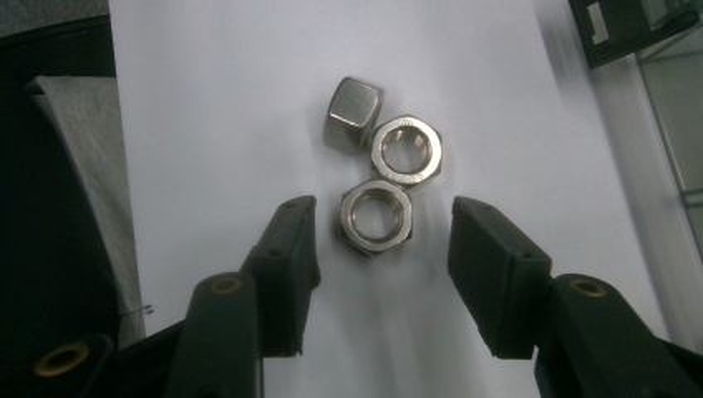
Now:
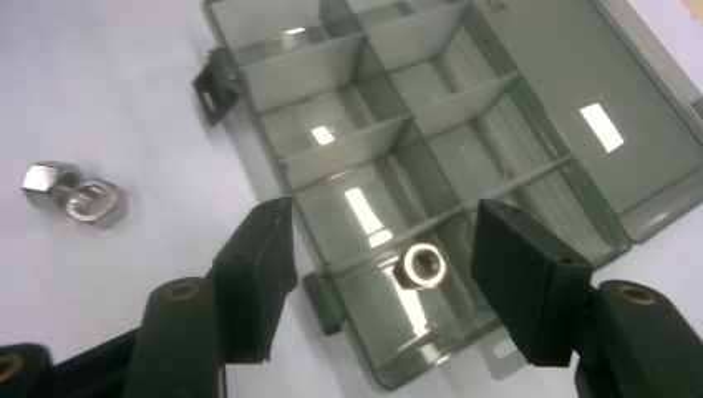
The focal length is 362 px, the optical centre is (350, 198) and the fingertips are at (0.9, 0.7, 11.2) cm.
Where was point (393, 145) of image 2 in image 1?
out of view
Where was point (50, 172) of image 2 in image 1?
[372, 96]
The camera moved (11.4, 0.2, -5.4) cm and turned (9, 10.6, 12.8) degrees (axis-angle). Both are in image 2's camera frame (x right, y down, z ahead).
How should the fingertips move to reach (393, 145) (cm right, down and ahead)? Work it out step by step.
Match in image 1: out of view, so can't triangulate
Depth by eye ≈ 19.1 cm
Right of the camera = (x - centre x) · depth / focal length = (393 - 350) · 19.1 / 362 = 2.3 cm
Down from the camera = (y - centre y) · depth / focal length = (145 - 198) · 19.1 / 362 = -2.8 cm
Offset = (right, down, depth) - fingertips = (2.3, -2.8, 19.1) - (0.9, 0.7, 11.2) = (1.4, -3.5, 7.9) cm
Between the fingers? no
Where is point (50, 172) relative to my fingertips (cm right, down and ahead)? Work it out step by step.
Match in image 1: (372, 96)
Lens distortion: small
Corrected for the turn = (372, 96) rotated by (-9, -10.6, -12.8) degrees = (289, 159)
Parallax in x = 289 - 50 = 239 px
Pixels from centre = 289 - 350 = -61 px
Depth = (focal length · move right - pixels from centre · move ahead) / parallax = (362 · 11.4 - (-61) · (-5.4)) / 239 = (4126.8 - 329.4) / 239 = 3797.4 / 239 = 15.9 cm
Right of the camera ≈ -13.4 cm
Down from the camera ≈ -1.2 cm
Offset = (right, down, depth) - fingertips = (-13.4, -1.2, 15.9) - (0.9, 0.7, 11.2) = (-14.3, -1.9, 4.7) cm
Between the fingers? no
